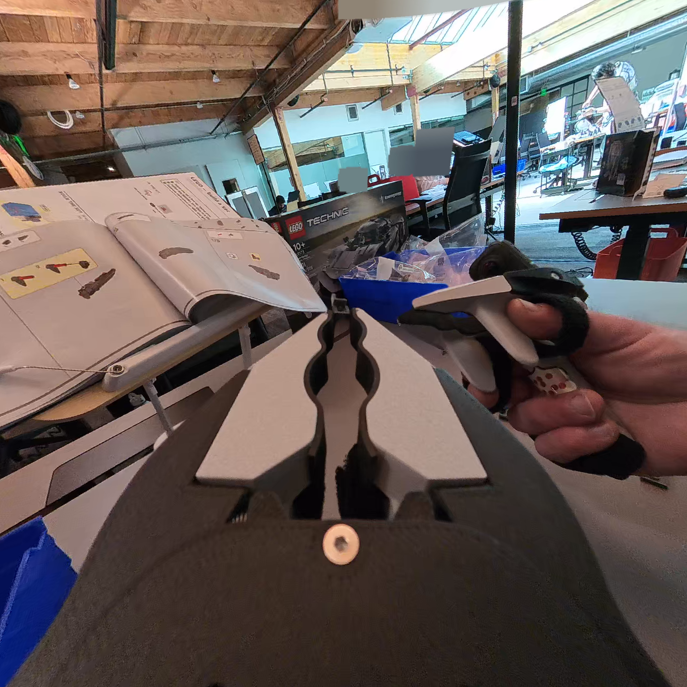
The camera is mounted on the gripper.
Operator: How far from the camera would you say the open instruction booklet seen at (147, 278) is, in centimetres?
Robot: ~34.8 cm
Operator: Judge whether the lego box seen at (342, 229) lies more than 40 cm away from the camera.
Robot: Yes
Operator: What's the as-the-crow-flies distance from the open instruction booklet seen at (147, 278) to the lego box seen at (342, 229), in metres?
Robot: ~0.432 m
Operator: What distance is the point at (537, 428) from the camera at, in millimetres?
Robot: ~192 mm
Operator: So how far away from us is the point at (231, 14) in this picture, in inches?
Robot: ~143.5 in
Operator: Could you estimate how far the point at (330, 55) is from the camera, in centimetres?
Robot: ~473.7 cm
